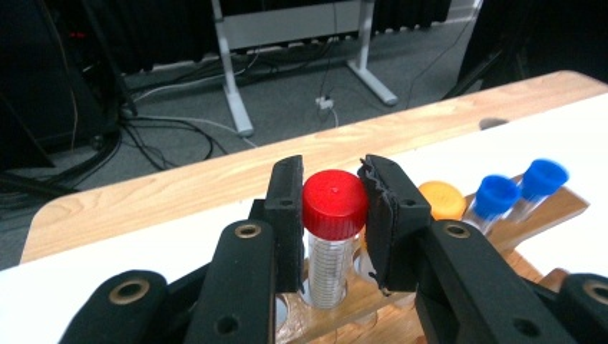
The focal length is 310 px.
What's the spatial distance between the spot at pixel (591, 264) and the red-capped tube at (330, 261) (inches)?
roughly 10.7 inches
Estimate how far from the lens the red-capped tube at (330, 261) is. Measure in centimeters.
The red-capped tube at (330, 261) sits about 9.8 centimeters away.
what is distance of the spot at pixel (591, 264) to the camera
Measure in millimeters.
The camera is 247 millimeters from the spot at pixel (591, 264).
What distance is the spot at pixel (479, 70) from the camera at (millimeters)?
I'd say 1348 millimeters.
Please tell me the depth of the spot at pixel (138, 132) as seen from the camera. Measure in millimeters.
Approximately 1443 millimeters.
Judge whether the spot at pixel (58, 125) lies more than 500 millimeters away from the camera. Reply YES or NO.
YES
